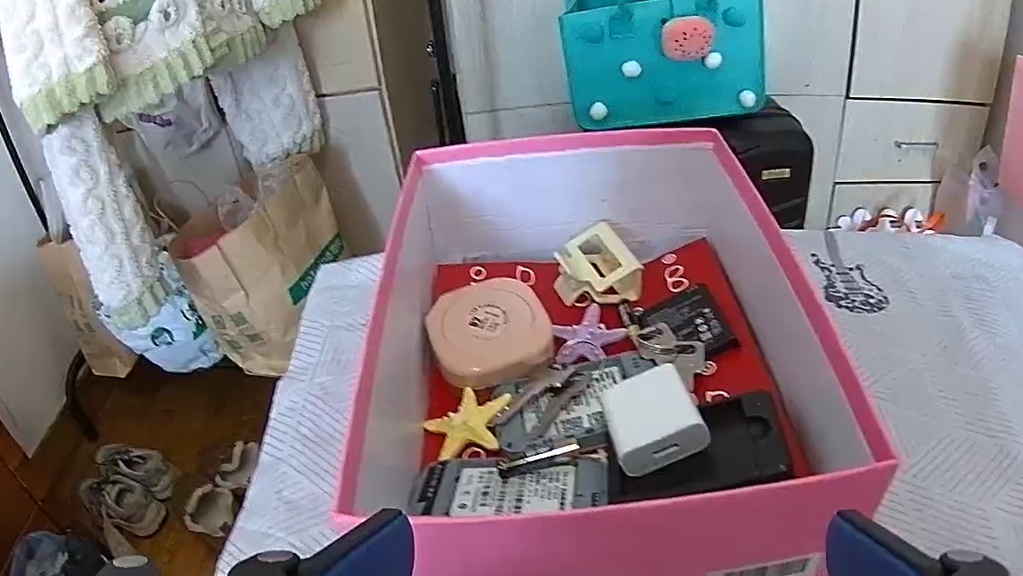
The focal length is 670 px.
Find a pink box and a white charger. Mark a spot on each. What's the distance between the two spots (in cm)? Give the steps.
Pink box: pixel (606, 556), depth: about 23.4 cm
White charger: pixel (655, 429), depth: about 30.7 cm
Gap in the image plane: about 4.5 cm
Depth gap = 30.7 - 23.4 = 7.3 cm
Distance = sqrt(gap in the image plane^2 + depth gap^2) = sqrt(4.5^2 + 7.3^2) = 8.6 cm
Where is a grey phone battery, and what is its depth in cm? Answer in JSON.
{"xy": [512, 491], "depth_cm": 32.6}
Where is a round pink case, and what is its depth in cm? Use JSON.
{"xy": [487, 331], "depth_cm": 39.4}
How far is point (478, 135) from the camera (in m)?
1.129
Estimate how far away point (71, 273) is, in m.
0.993
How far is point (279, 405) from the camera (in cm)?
39.9
